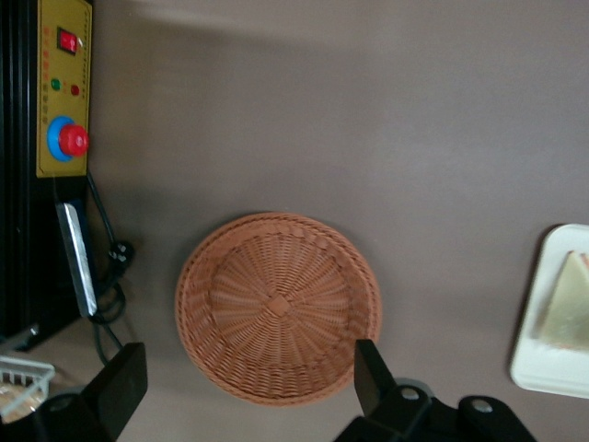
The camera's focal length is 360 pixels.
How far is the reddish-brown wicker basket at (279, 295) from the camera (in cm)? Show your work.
Actual span ≈ 28.9 cm
Opposite edges: (225, 390), (327, 226)
Span in the image = sqrt((327 - 225)^2 + (390 - 226)^2) = 193 px
Distance = focal length * actual span / span in the image = 360 * 28.9 / 193 = 53.9 cm
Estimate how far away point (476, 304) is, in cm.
54.6
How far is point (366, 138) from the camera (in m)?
0.511
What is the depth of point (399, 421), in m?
0.092
